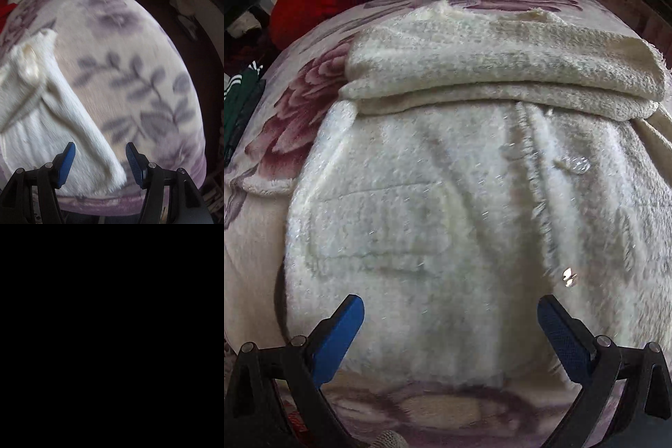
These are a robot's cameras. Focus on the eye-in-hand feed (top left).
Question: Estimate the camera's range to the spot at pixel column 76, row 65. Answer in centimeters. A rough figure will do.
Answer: about 20 centimeters

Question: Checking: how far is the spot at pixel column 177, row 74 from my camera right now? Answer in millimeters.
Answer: about 210 millimeters

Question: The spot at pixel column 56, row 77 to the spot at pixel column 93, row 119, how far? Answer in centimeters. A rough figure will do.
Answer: about 12 centimeters

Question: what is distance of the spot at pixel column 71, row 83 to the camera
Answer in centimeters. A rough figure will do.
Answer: about 20 centimeters

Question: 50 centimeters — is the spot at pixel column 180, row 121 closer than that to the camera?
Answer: yes

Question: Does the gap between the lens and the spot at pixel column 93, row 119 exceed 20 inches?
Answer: no

